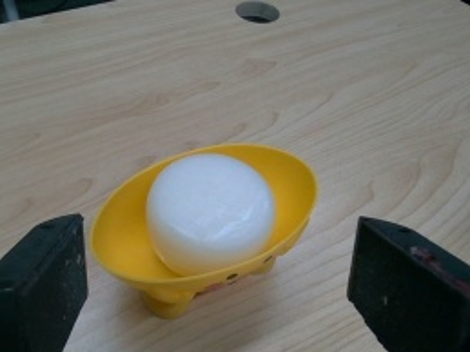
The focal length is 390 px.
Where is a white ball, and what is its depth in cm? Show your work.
Pixel: (209, 211)
Endpoints: (149, 231), (271, 190)
Span in the image = sqrt((271 - 149)**2 + (231 - 190)**2) = 129 px
True span ~ 6.4 cm
Distance = focal length * true span / span in the image = 390 * 6.4 / 129 = 19.3 cm
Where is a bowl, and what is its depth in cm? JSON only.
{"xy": [289, 182], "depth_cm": 22.5}
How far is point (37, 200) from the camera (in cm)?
26.6
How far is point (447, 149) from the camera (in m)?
0.316
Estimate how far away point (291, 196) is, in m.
0.221
